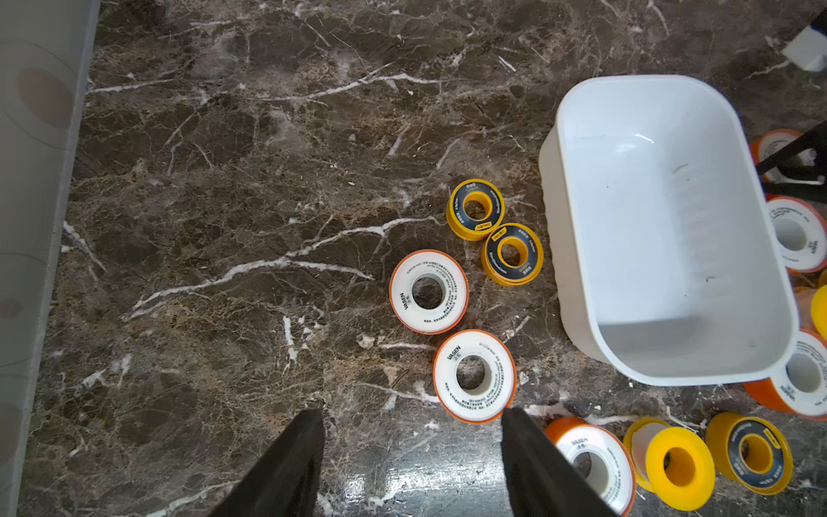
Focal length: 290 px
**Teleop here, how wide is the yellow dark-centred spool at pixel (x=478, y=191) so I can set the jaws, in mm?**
Maybe 59 mm.

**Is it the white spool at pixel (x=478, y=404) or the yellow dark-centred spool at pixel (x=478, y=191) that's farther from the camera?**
The yellow dark-centred spool lies farther out.

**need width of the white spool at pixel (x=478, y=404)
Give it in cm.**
Close to 7.2 cm.

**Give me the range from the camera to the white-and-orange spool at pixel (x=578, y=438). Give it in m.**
The white-and-orange spool at pixel (x=578, y=438) sits about 0.240 m away.

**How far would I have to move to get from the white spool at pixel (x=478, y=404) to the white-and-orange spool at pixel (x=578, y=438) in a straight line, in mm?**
roughly 86 mm

